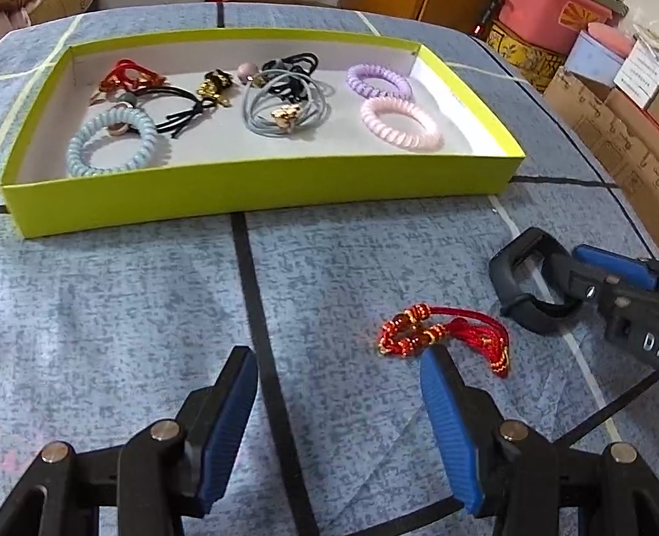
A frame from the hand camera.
Would you say point 646,96 or point 510,307 is farther from the camera?

point 646,96

Identify the one closer to the camera: point 582,284 or point 154,20.

point 582,284

Can you tell how far point 378,516 is from the camera?

about 115 millimeters

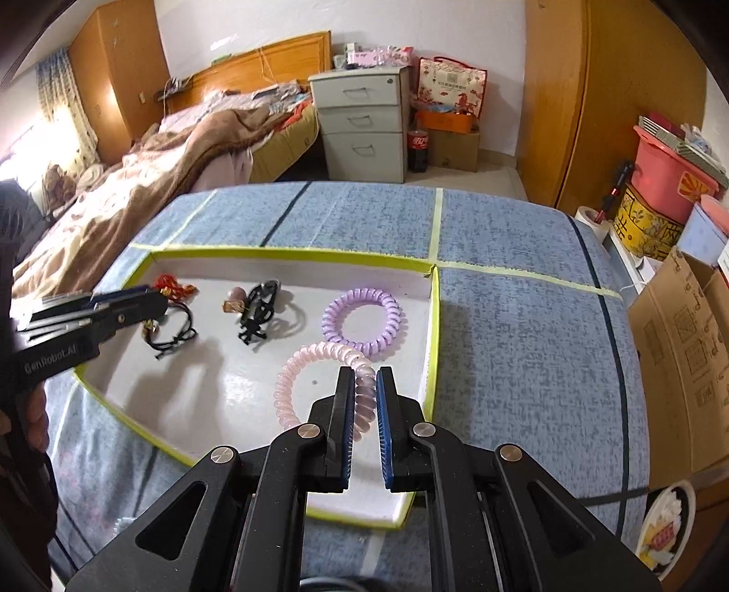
Would you say point 330,258 or point 466,157 is farther from the camera?

point 466,157

Identify the one closer to the camera: point 417,109 or point 554,200.

point 554,200

Can you tell how far point 140,297 is from the camera?

about 135 millimeters

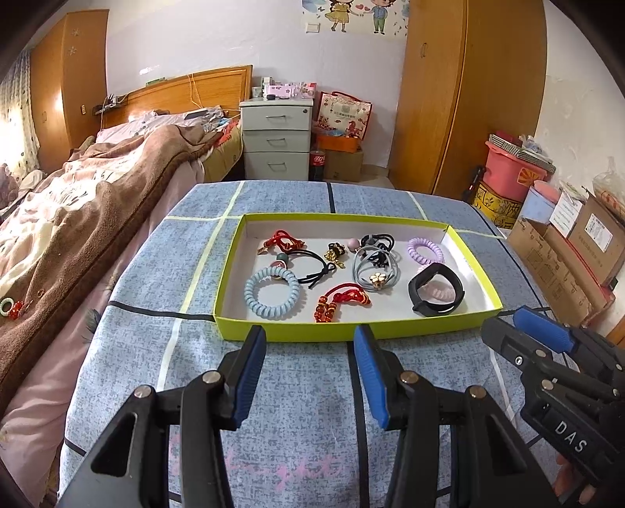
Would you say point 222,95 or point 352,294 is farther from the camera?

point 222,95

Identify the one closer to the camera: point 279,229 or point 301,374.

point 301,374

Can you tell how far point 446,118 is from the camera?

about 776 millimeters

